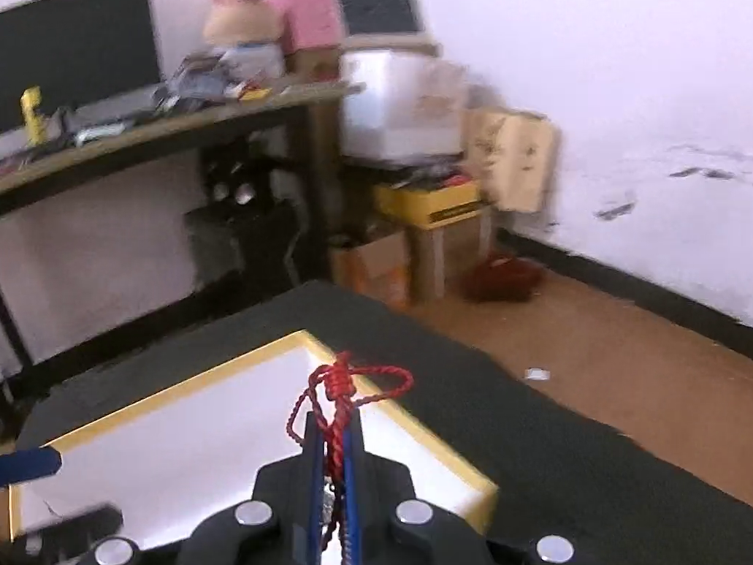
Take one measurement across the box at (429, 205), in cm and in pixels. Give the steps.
Physical size ≈ 35.5 cm
Edges: (376, 208), (483, 204)
Size in the image = √((483 − 376)² + (208 − 204)²) = 107 px
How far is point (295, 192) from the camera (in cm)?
126.9
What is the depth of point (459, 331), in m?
1.341
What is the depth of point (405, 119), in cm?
128.3
